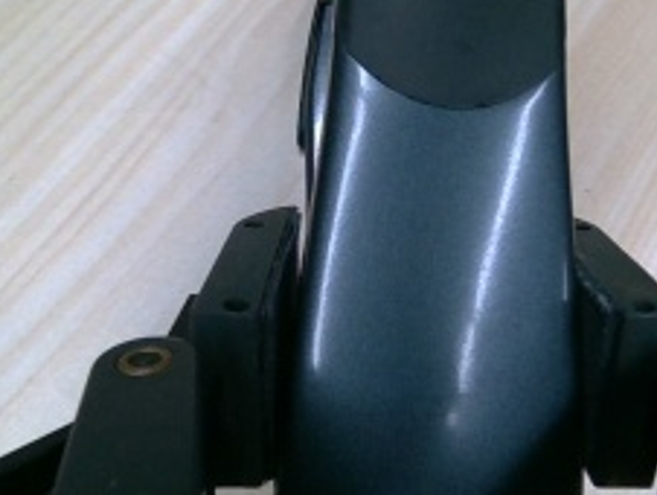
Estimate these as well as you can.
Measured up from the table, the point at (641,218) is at 0 cm.
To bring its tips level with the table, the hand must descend 5 cm.
